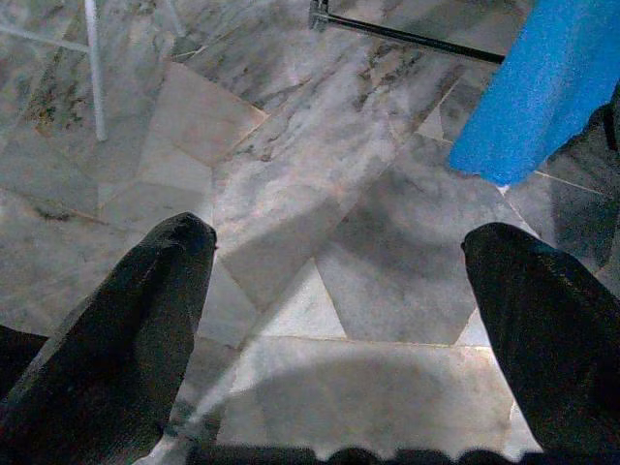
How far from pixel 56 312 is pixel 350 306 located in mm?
510

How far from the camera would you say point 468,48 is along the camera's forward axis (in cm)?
100.7

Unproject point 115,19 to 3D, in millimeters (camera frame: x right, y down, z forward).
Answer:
(-530, -568, 1059)

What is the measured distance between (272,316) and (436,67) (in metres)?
0.76

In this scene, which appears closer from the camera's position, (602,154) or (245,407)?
(245,407)

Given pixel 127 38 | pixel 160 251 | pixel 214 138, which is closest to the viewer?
pixel 160 251

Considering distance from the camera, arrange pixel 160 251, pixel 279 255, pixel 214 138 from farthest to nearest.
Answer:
pixel 214 138 > pixel 279 255 > pixel 160 251

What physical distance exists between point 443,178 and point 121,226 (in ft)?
2.17

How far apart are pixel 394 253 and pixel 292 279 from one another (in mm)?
200

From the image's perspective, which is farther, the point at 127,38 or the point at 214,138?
the point at 127,38

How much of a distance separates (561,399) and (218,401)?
0.63m

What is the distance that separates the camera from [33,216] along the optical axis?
0.77 m

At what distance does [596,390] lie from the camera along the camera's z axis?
0.06 m

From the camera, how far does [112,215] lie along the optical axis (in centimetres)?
77.7

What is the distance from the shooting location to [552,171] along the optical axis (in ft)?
2.81

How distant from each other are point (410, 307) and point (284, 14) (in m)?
0.88

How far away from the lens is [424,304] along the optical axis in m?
0.70

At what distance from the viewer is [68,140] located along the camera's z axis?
0.86 metres

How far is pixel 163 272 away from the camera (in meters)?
0.07

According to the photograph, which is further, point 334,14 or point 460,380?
point 334,14

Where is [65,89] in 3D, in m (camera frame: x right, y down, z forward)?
(-0.583, -0.330, 0.926)

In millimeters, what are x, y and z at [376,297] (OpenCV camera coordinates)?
(118, 124, 703)

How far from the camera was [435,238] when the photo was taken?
0.76 meters
